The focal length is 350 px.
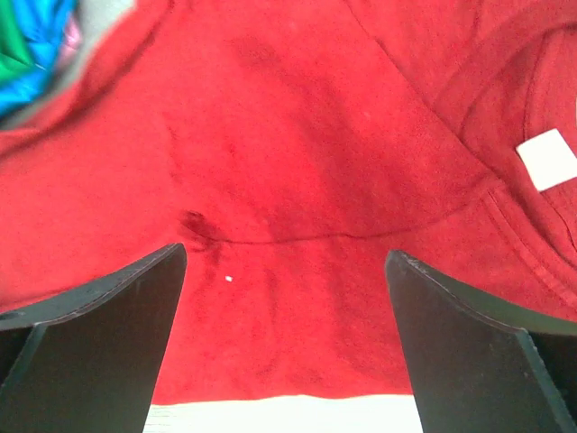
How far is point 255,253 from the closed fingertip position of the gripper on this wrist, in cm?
10.0

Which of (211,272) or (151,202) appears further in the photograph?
(151,202)

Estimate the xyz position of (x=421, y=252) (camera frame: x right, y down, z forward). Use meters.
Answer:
(0.079, 0.022, 0.211)

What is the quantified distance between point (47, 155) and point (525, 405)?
1.309 feet

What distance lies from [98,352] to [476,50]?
0.754ft

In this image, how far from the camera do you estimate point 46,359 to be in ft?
0.218

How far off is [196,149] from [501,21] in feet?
0.699

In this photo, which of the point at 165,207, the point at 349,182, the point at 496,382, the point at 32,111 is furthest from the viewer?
the point at 32,111

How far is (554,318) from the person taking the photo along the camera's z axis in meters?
0.078

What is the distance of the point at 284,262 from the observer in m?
0.240

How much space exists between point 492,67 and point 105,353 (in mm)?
226

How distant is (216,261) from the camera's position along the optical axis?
0.258 metres

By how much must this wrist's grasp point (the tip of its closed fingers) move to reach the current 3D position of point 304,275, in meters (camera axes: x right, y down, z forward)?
(0.012, 0.022, 0.086)

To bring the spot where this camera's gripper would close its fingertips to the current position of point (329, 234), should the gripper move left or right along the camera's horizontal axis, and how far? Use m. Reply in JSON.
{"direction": "right", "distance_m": 0.029}

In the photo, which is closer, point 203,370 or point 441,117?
point 441,117

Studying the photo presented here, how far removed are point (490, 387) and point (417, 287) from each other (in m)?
0.043

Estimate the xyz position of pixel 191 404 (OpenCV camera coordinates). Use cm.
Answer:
(-7.6, 14.6, 27.1)

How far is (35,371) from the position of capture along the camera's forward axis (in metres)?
0.064

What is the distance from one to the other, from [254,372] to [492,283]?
6.47 inches

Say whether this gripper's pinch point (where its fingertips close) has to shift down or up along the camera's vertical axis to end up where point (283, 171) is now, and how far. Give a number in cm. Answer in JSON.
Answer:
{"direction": "up", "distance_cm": 4.8}

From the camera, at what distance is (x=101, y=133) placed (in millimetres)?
309

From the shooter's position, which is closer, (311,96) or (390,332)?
(390,332)

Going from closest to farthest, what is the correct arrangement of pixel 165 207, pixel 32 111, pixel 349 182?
pixel 349 182, pixel 165 207, pixel 32 111

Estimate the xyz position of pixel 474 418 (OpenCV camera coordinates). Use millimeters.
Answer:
(43, 47, 81)

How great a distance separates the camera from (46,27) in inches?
11.74

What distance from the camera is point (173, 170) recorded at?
0.912ft

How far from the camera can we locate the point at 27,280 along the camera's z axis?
1.131 ft
